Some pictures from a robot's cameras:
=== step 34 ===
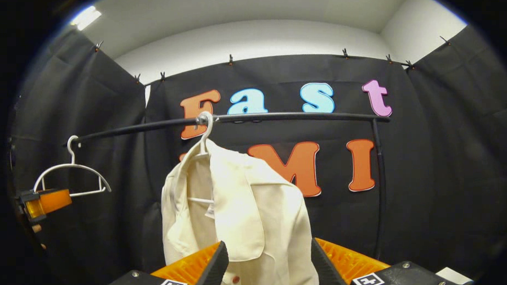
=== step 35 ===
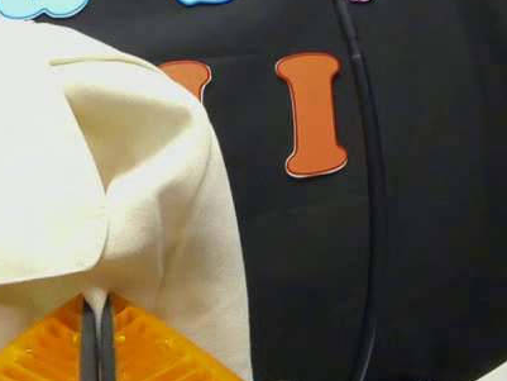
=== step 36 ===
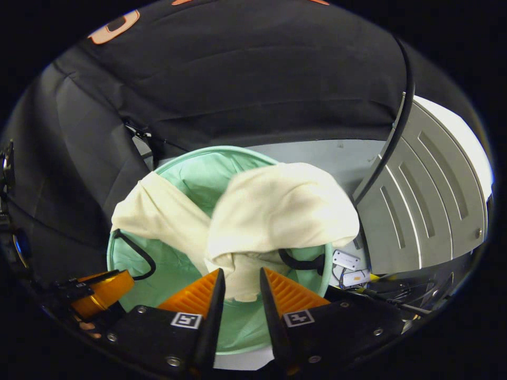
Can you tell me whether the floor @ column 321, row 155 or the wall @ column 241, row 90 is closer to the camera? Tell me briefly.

The wall is closer to the camera.

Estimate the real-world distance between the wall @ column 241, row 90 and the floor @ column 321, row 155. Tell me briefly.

About 592 millimetres apart.

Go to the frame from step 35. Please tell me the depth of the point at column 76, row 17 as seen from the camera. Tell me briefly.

Roughly 842 millimetres from the viewpoint.

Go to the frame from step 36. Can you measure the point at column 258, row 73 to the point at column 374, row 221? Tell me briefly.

About 871 millimetres apart.

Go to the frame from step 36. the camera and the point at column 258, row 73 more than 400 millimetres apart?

Yes

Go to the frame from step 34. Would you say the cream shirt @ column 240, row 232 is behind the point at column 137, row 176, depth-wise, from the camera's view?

No

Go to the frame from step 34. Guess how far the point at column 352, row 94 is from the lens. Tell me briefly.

Somewhere near 1042 millimetres.

